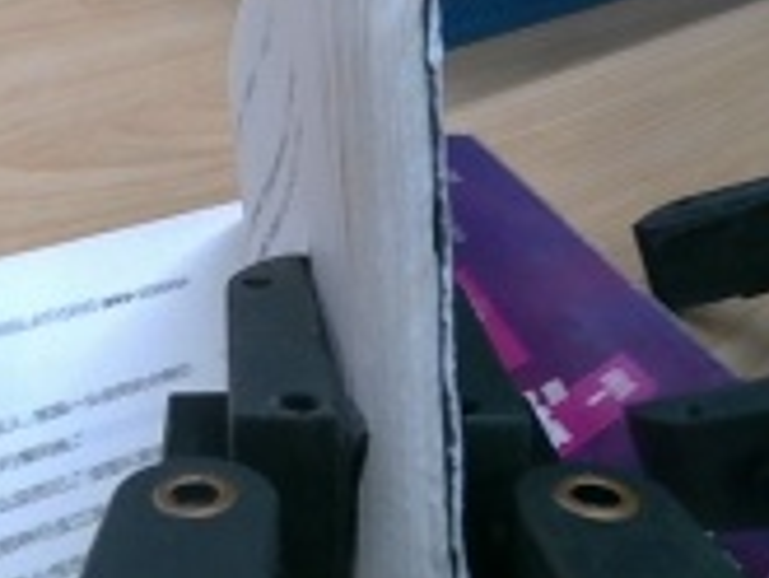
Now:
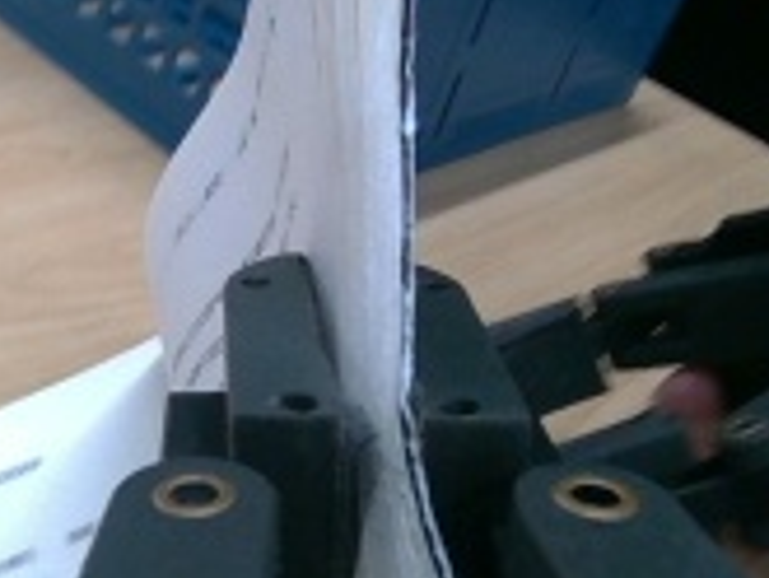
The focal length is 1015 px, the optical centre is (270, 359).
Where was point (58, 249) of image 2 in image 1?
[168, 86]
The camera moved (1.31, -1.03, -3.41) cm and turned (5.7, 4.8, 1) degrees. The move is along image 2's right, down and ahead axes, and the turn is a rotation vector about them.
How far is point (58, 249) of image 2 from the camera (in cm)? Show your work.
In image 1: (168, 86)
Lens distortion: small
Without the rotation = (168, 86) rotated by (-5.7, -4.8, -1) degrees = (80, 192)
Shift in y = 192 − 249 = -57 px
Pixels from centre = 192 − 359 = -167 px
Depth = (focal length × move down − pixels from centre × move ahead) / shift = (1015 × (-1.03) − (-167) × (-3.41)) / (-57) = (-1045.45 − 569.47) / (-57) = -1614.92 / (-57) = 28.3 cm
